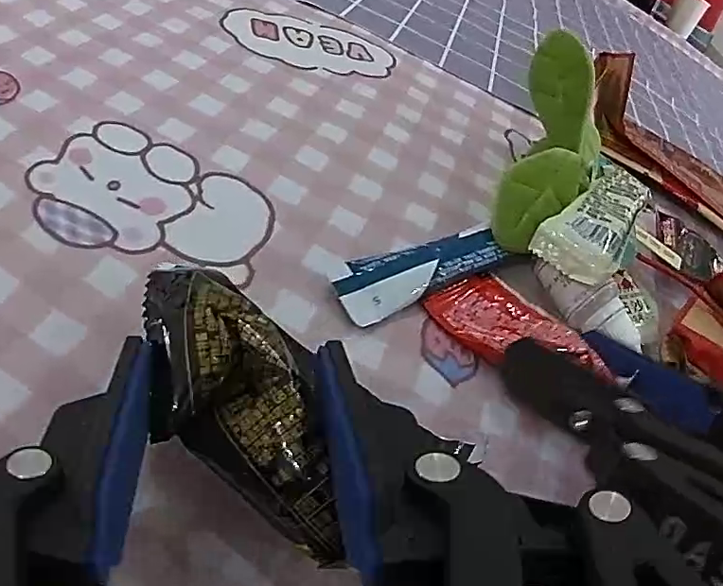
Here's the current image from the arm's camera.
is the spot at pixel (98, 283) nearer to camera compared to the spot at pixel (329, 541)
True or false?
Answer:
false
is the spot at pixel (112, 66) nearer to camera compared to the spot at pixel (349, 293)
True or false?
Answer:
false
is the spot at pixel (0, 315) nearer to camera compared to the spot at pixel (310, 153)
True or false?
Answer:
true
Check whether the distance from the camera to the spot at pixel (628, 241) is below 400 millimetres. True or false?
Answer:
true
